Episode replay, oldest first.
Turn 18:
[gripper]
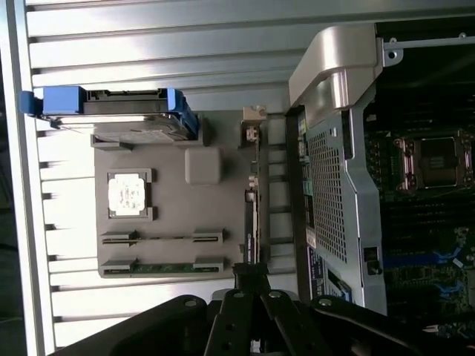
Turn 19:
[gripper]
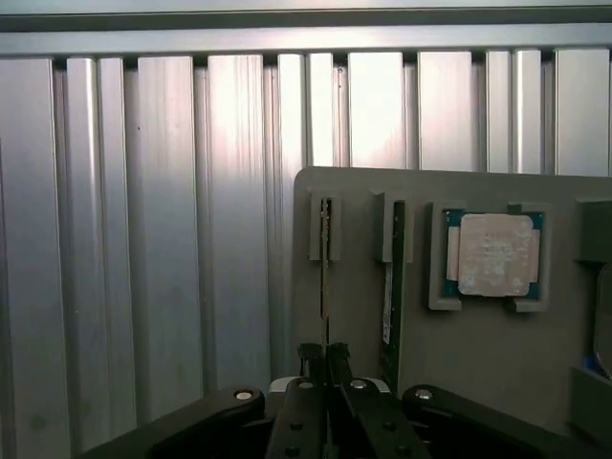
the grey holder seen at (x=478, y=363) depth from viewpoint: 21 cm
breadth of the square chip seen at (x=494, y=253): 4 cm
